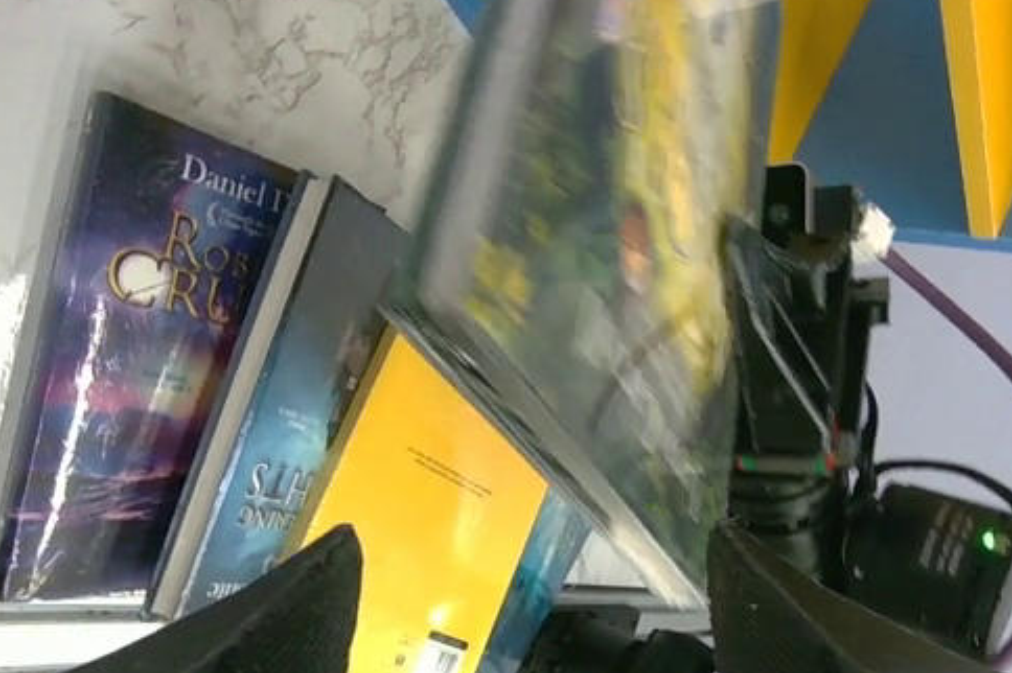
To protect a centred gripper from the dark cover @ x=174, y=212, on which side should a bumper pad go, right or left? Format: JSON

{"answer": "left"}

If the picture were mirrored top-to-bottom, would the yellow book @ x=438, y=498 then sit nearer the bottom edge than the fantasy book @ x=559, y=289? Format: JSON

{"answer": "no"}

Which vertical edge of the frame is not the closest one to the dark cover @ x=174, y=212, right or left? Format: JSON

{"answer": "right"}

